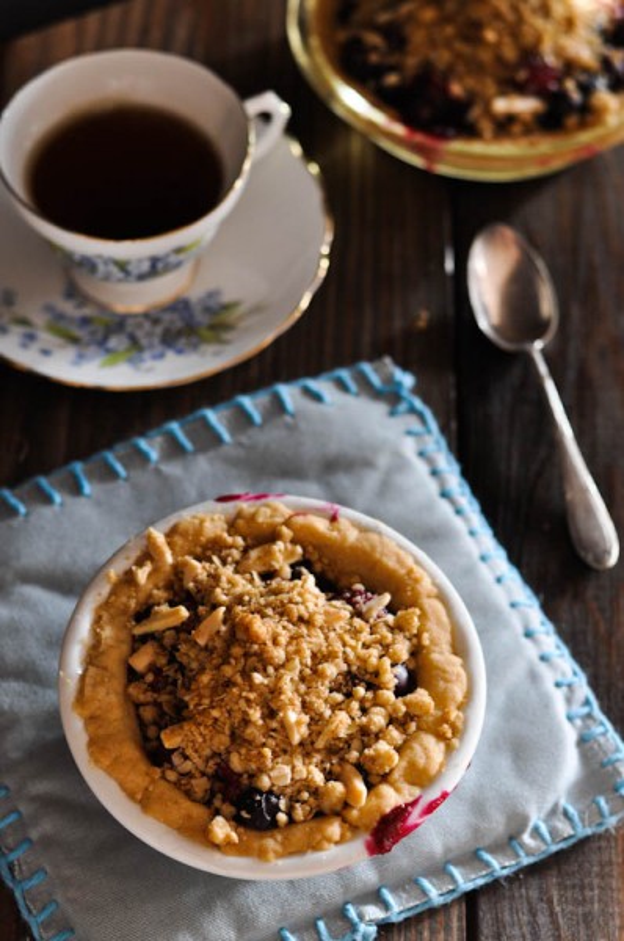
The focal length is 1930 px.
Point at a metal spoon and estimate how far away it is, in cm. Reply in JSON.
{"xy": [527, 331], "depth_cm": 66.9}
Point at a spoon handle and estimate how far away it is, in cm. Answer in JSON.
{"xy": [579, 485], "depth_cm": 63.6}
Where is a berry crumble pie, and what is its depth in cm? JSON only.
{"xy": [273, 679], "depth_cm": 53.5}
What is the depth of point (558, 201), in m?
0.706
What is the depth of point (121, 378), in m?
0.641
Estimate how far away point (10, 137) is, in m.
0.637
